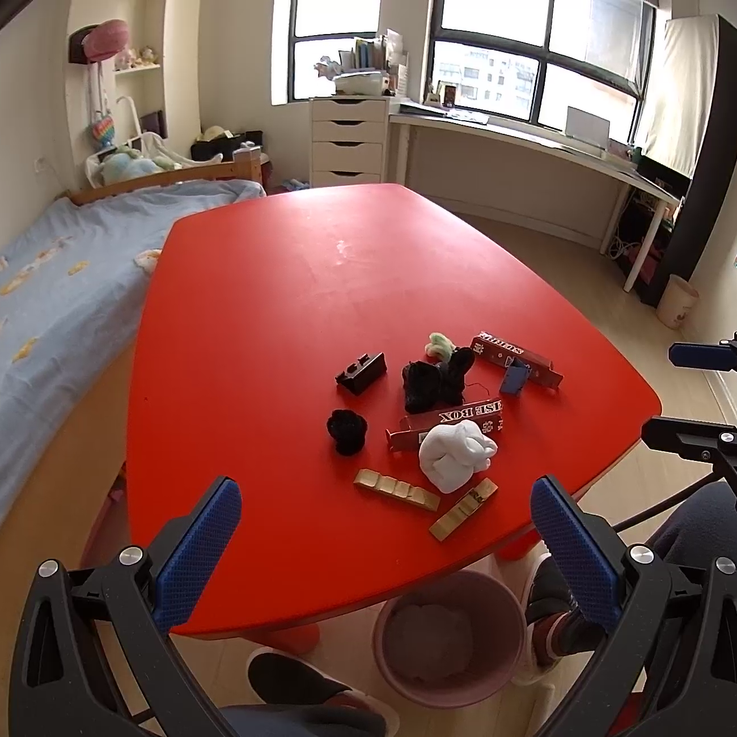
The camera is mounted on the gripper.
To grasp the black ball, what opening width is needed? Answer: 2.8 cm
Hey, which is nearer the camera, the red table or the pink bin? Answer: the red table
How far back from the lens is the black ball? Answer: 24.2 cm
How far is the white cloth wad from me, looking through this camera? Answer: 20.8 cm
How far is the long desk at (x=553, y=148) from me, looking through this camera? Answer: 107.6 cm
